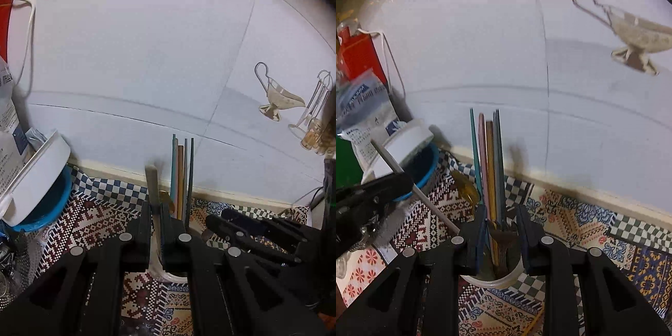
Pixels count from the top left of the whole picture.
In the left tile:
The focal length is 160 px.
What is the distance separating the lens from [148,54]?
0.17m

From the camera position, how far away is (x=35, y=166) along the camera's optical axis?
0.14 meters

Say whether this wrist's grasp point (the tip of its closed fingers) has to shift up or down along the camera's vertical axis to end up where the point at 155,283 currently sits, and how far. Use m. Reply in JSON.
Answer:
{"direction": "down", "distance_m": 0.173}

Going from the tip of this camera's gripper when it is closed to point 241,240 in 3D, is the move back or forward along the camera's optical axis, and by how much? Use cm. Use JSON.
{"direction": "back", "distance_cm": 1.8}

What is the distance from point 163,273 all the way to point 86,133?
0.891 ft

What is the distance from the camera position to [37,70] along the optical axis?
16.8 cm

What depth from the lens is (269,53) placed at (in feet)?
0.49

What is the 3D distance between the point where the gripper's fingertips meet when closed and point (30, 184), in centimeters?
15.6

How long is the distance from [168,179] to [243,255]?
0.28m

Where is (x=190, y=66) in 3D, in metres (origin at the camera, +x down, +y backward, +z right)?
(-0.140, -0.187, 0.034)

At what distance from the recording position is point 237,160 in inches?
11.88

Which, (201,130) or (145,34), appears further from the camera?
(201,130)

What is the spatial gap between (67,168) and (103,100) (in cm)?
16.1

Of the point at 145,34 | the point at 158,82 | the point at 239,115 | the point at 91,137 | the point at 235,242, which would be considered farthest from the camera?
the point at 91,137

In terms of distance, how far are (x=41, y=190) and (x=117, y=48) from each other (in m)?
0.22

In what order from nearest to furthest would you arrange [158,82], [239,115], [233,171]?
[158,82], [239,115], [233,171]

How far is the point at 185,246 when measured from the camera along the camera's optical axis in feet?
0.24

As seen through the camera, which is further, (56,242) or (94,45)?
(56,242)

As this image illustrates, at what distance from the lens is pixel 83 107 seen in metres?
0.23

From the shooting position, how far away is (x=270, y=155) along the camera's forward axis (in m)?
0.28

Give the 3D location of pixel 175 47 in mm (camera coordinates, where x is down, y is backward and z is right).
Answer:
(-161, -167, 13)

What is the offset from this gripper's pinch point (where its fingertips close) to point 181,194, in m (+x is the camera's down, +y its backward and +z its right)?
(0.001, -0.079, 0.027)

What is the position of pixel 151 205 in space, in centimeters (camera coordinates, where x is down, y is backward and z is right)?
(3.1, -12.6, -1.3)

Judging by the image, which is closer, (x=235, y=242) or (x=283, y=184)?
(x=235, y=242)

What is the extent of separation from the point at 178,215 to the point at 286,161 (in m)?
0.28

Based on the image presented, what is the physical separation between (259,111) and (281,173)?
19.2cm

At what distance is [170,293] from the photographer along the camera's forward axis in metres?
0.22
